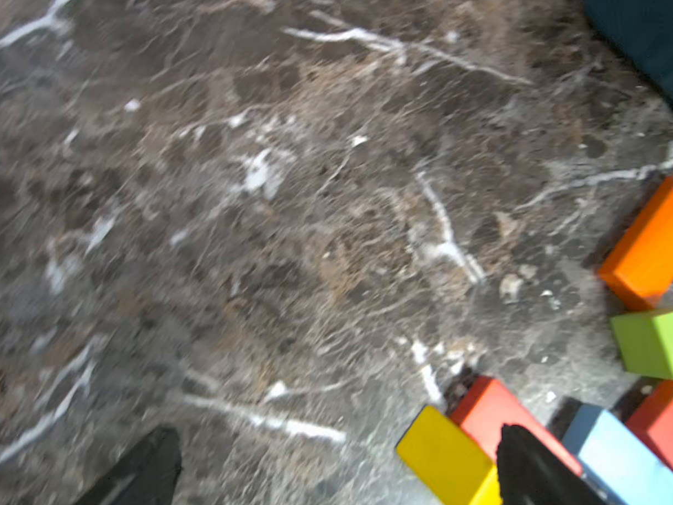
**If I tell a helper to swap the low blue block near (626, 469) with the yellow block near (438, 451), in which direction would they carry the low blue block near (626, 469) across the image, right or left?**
Left.

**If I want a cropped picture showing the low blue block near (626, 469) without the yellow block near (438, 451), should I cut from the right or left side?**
Left.

